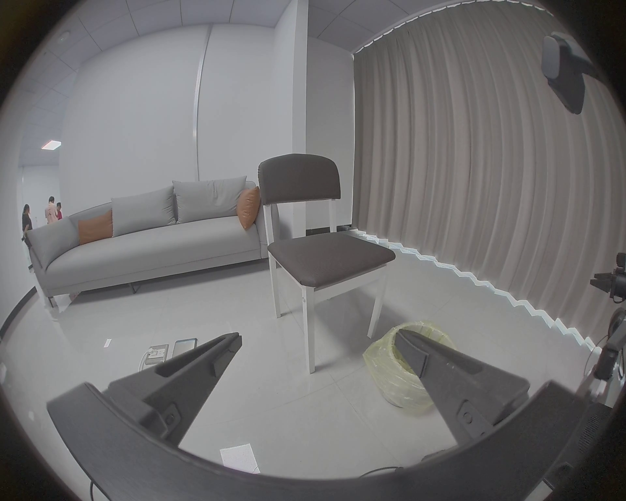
**Let me know the depth of pixel (x=198, y=140).
(A) 2.2 feet
(B) 8.9 feet
(C) 4.4 feet**
(C) 4.4 feet

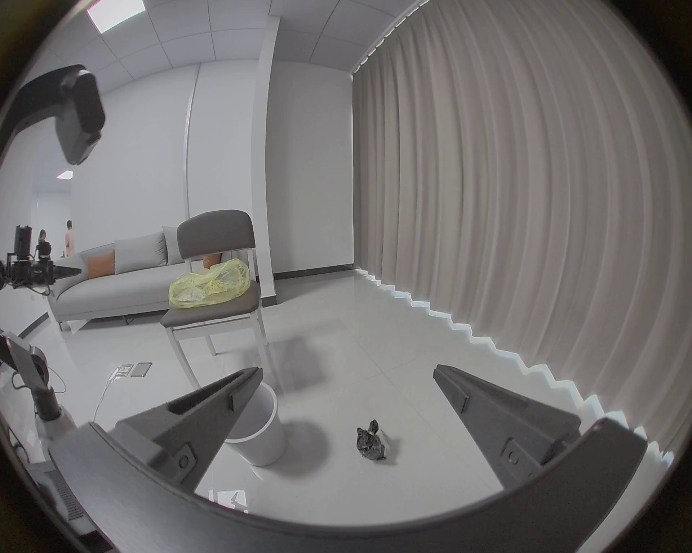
**Let me know the depth of pixel (x=327, y=229).
(A) 7.7 feet
(B) 5.0 feet**
(A) 7.7 feet

